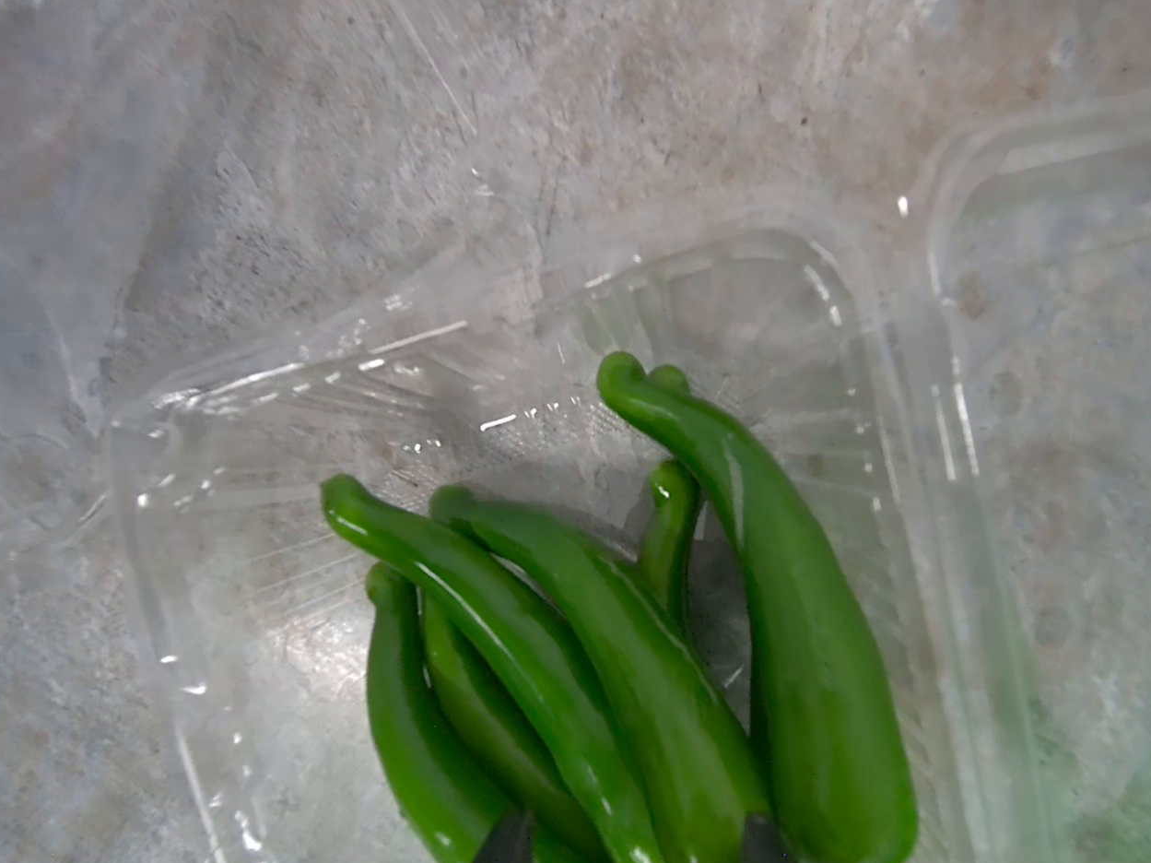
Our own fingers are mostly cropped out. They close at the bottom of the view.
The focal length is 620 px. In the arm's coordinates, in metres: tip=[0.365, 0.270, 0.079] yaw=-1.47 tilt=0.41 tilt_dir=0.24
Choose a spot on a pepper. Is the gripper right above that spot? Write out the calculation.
Pepper: pixel (823, 697)
Going straight down, the gripper lands at: (660, 795)
Error right in the picture ≈ 0.028 m
Error up in the picture ≈ 0.017 m
Picture right, in the arm's axes = (cos(yaw), sin(yaw)) = (cos(-1.47), sin(-1.47)) = (0.101, -0.995)
Picture up, in the arm's axes = (-sin(yaw), cos(yaw)) = (0.995, 0.101)
Move = error right × picture right + error up × picture up = 0.028 × (0.101, -0.995) + 0.017 × (0.995, 0.101) = (0.020, -0.026) m
Goal = tip + move = (0.365, 0.270) + (0.020, -0.026) = (0.385, 0.244) m
Distance to move = √(0.020² + (-0.026)²) = 0.033 m
Lined up (within 0.02 m)? 0.033 ≥ 0.02, so no
